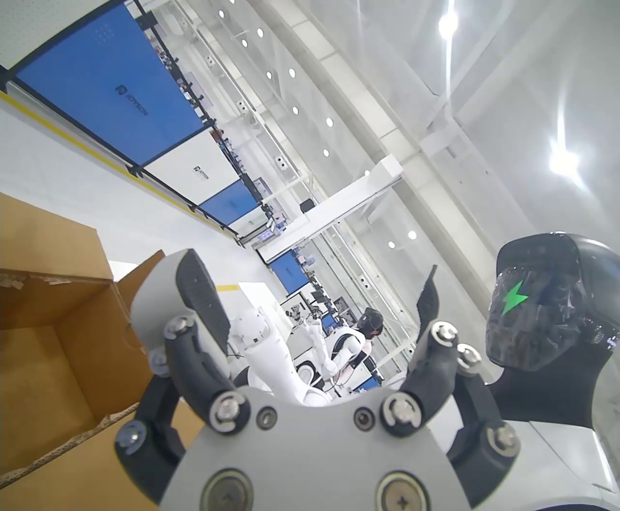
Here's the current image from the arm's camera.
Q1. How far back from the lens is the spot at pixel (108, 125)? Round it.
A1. 2.0 meters

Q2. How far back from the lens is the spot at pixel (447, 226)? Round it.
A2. 4.7 meters

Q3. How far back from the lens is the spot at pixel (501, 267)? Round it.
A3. 0.4 meters

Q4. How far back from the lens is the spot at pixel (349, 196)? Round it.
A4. 5.7 meters

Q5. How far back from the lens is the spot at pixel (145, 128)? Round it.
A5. 2.3 meters

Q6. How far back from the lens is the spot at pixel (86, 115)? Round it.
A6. 1.9 meters

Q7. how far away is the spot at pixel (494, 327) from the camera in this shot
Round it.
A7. 0.4 meters

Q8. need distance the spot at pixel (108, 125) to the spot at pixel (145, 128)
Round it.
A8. 0.3 meters

